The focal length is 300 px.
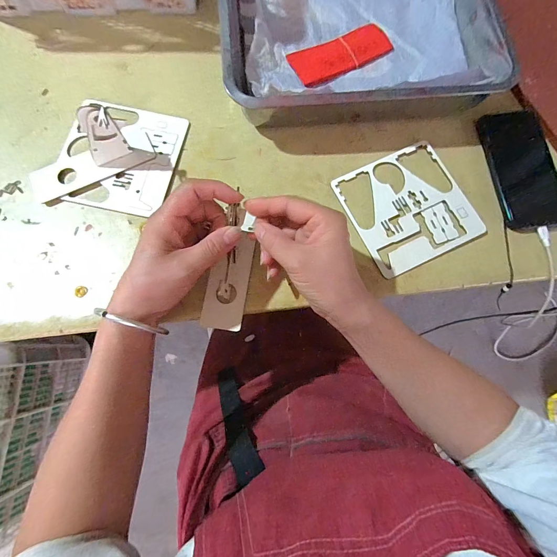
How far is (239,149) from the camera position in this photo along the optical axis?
39.2 cm

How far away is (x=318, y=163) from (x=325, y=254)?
7.13 inches

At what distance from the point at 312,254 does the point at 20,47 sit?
20.20 inches

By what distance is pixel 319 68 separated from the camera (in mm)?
416

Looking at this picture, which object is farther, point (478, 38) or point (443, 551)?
point (478, 38)

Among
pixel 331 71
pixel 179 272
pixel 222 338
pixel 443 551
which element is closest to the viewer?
pixel 443 551

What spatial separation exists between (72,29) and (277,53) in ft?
0.969

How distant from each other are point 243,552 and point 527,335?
123.0 cm

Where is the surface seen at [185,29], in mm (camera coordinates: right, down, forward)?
(-134, -358, 435)

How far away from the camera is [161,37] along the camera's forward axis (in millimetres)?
432

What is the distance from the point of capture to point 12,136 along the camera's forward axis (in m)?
0.389

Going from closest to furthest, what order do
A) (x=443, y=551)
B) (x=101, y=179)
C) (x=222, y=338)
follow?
(x=443, y=551)
(x=101, y=179)
(x=222, y=338)

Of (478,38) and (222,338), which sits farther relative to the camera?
(222,338)

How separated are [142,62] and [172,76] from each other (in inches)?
2.00

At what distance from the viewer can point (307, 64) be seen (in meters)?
0.418

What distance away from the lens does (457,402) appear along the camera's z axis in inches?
10.89

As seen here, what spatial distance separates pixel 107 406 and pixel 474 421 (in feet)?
1.086

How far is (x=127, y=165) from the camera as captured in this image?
0.377 m

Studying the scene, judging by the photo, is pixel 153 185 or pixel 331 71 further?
pixel 331 71

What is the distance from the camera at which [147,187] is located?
374 mm

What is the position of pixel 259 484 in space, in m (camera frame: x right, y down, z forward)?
(-0.016, 0.181, 0.265)

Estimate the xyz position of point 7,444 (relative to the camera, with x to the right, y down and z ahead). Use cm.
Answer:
(-45.9, 28.1, 51.2)

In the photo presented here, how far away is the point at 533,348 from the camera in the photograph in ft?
3.493
